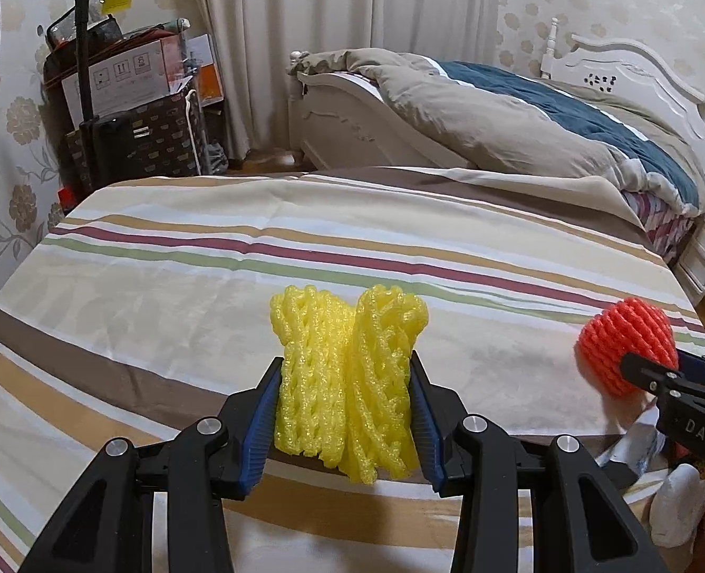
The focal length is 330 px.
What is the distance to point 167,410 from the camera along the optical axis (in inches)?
5.74

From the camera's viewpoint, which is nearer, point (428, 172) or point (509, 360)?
point (509, 360)

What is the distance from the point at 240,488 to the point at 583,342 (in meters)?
0.220

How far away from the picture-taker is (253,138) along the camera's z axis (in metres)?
1.679

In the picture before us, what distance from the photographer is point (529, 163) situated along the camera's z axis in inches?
15.45

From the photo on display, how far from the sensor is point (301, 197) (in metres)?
0.295

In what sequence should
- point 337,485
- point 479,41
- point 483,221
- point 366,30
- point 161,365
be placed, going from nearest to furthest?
point 337,485 < point 161,365 < point 483,221 < point 366,30 < point 479,41

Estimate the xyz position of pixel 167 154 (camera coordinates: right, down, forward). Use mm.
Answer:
(-543, -390, 784)

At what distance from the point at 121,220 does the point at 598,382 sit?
43.6 centimetres

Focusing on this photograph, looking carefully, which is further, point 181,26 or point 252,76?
point 252,76

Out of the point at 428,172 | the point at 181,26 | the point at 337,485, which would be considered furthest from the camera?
the point at 181,26

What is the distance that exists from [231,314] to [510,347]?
0.181m

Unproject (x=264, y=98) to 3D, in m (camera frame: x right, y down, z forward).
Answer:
(-0.481, -1.051, 1.542)

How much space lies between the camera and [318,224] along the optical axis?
26.8cm

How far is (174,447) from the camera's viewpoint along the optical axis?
63mm

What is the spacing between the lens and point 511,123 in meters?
0.437

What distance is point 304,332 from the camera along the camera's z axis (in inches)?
4.52

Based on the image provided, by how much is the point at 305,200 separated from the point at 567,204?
11.82 inches

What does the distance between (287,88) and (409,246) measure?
68.26 inches

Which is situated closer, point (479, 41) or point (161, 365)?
point (161, 365)

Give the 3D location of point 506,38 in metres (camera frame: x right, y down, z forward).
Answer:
(1.230, -1.929, 1.762)

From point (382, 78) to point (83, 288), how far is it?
78.0 centimetres

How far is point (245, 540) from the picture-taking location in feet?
0.345
